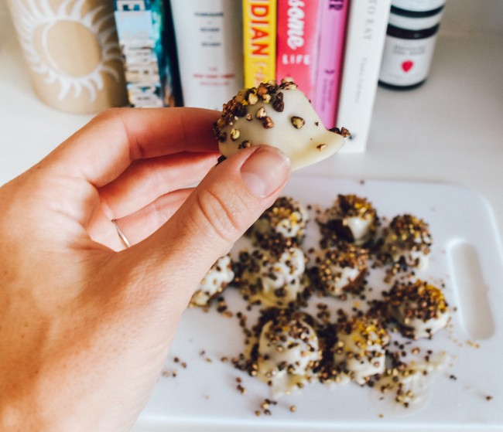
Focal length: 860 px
1. Roughly how long would you say the jar lid at (415, 21) is?
[A] 4.7 cm
[B] 9.5 cm
[A] 4.7 cm
2. Do you know how wide the hole in cutting board at (470, 290) is?
[A] 2.5 cm
[B] 3.7 cm
[A] 2.5 cm
